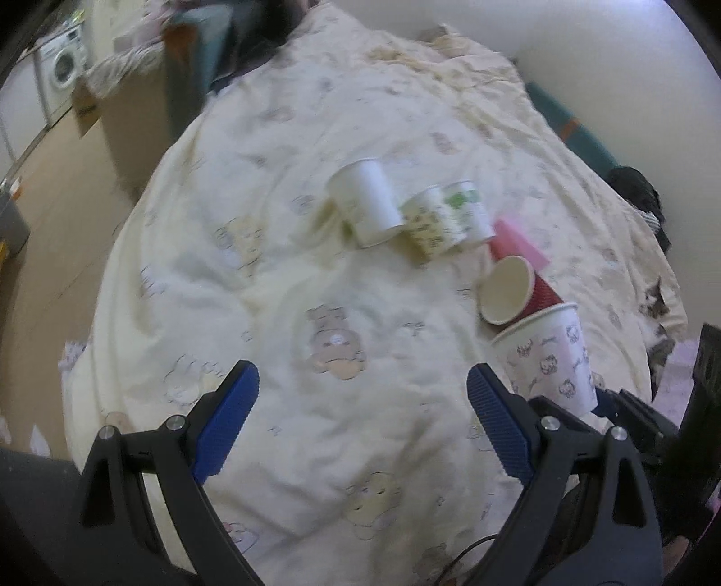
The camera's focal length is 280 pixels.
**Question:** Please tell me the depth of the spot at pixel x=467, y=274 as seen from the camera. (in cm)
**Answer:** 34.3 centimeters.

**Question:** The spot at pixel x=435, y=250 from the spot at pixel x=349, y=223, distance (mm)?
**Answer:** 103 millimeters.

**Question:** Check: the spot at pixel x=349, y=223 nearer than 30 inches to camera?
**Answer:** Yes.

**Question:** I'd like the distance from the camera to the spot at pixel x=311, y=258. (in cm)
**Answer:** 28.6 centimeters.

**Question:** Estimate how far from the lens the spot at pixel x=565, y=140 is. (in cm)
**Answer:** 92.5 centimeters.

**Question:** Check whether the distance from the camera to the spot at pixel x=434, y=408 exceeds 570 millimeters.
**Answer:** No.

